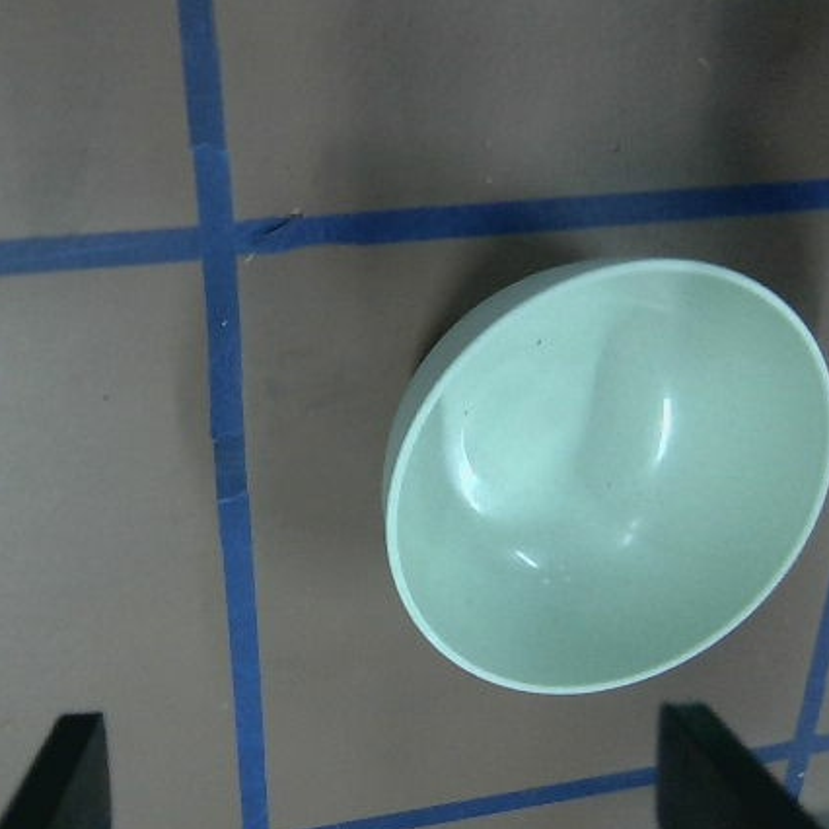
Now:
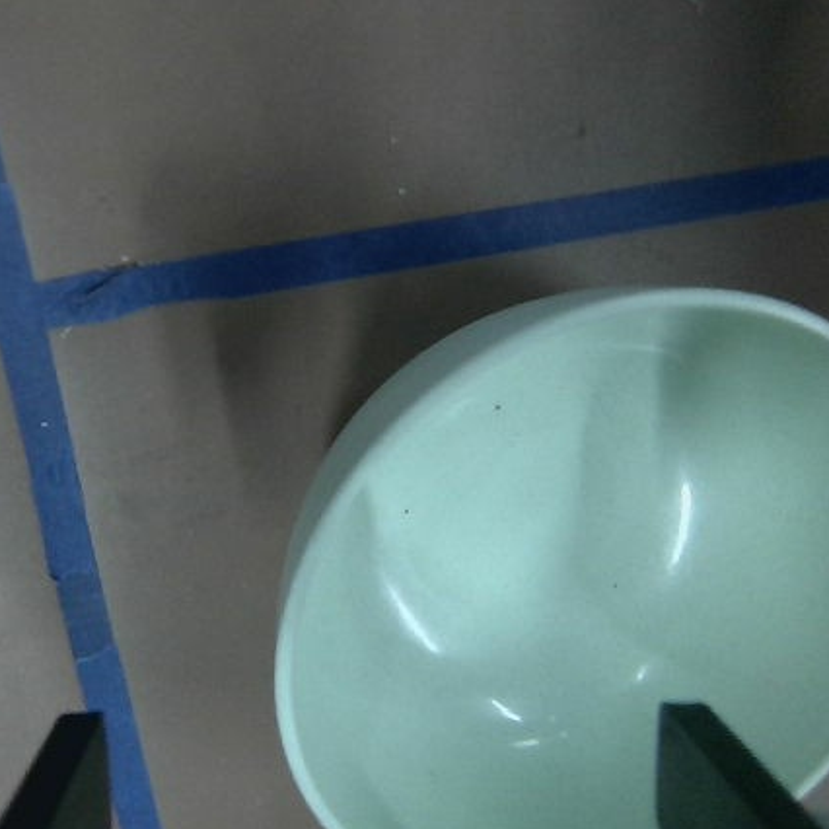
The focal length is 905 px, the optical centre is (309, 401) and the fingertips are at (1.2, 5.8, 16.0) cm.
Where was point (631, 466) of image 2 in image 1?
[628, 394]
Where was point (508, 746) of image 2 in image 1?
[527, 584]
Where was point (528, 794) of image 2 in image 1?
[539, 615]
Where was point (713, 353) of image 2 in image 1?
[693, 311]
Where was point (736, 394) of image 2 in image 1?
[707, 343]
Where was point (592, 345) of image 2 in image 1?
[609, 300]
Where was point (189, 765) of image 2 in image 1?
[286, 591]
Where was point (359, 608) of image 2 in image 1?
[428, 479]
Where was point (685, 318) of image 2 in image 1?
[676, 282]
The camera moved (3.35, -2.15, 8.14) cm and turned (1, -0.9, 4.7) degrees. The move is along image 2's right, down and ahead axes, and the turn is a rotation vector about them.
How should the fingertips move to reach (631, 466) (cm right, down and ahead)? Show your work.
Same point in image 1: (628, 394)
Lens distortion: small
Without the rotation = (628, 394) rotated by (-1, 0.9, -4.7) degrees = (643, 383)
Disparity in y = 383 - 466 = -83 px
Pixels from centre = 383 - 401 = -18 px
Depth = (focal length × move down - pixels from centre × move ahead) / disparity = (905 × (-2.15) - (-18) × 8.14) / (-83) = (-1945.75 - (-146.52)) / (-83) = -1799.23 / (-83) = 21.7 cm
Right of the camera = (x - centre x) × depth / focal length = (631 - 309) × 21.7 / 905 = 7.7 cm
Down from the camera = (y - centre y) × depth / focal length = (466 - 401) × 21.7 / 905 = 1.6 cm
From the fingertips = (right, down, depth) - fingertips = (7.7, 1.6, 21.7) - (1.2, 5.8, 16.0) = (6.5, -4.2, 5.7) cm
If I closed now, would that point be between the fingertips? no
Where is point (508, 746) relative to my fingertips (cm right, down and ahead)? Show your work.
Same point in image 1: (527, 584)
Lens distortion: small
Without the rotation = (527, 584) rotated by (-1, 0.9, -4.7) degrees = (558, 582)
Disparity in y = 582 - 746 = -164 px
Pixels from centre = 582 - 401 = 181 px
Depth = (focal length × move down - pixels from centre × move ahead) / disparity = (905 × (-2.15) - 181 × 8.14) / (-164) = (-1945.75 - 1473.34) / (-164) = -3419.09 / (-164) = 20.8 cm
Right of the camera = (x - centre x) × depth / focal length = (508 - 309) × 20.8 / 905 = 4.6 cm
Down from the camera = (y - centre y) × depth / focal length = (746 - 401) × 20.8 / 905 = 7.9 cm
From the fingertips = (right, down, depth) - fingertips = (4.6, 7.9, 20.8) - (1.2, 5.8, 16.0) = (3.4, 2.1, 4.8) cm
If I closed now, would that point be between the fingertips? no
